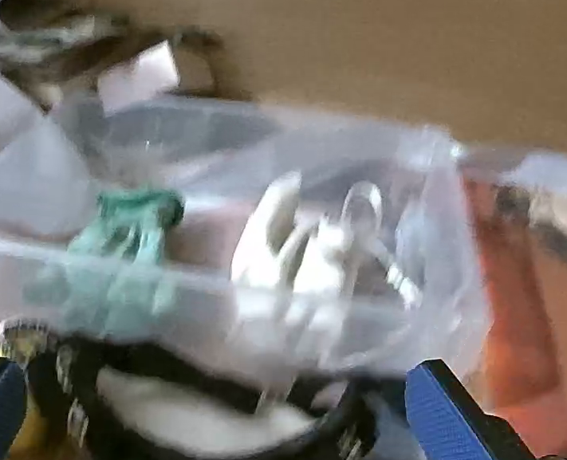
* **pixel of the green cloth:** column 132, row 225
